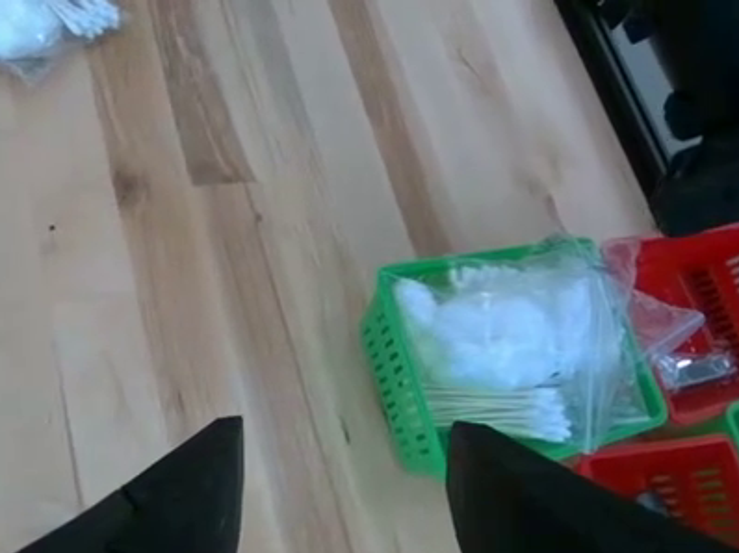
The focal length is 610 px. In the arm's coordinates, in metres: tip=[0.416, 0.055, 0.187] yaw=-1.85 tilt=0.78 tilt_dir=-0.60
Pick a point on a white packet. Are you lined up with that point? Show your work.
White packet: pixel (12, 28)
Where the gripper would land if lowered vertically: (183, 521)
Error right in the image ≈ -0.115 m
Error up in the image ≈ 0.252 m
Image right, in the arm's axes = (cos(yaw), sin(yaw)) = (cos(-1.85), sin(-1.85)) = (-0.276, -0.961)
Image up, in the arm's axes = (-sin(yaw), cos(yaw)) = (0.961, -0.276)
Move = error right * image right + error up * image up = -0.115 * (-0.276, -0.961) + 0.252 * (0.961, -0.276) = (0.274, 0.041) m
New position = tip + move = (0.416, 0.055) + (0.274, 0.041) = (0.690, 0.096) m
Distance to move = sqrt(0.274^2 + 0.041^2) = 0.277 m
Lined up (within 0.02 m)? 0.277 >= 0.02, so no
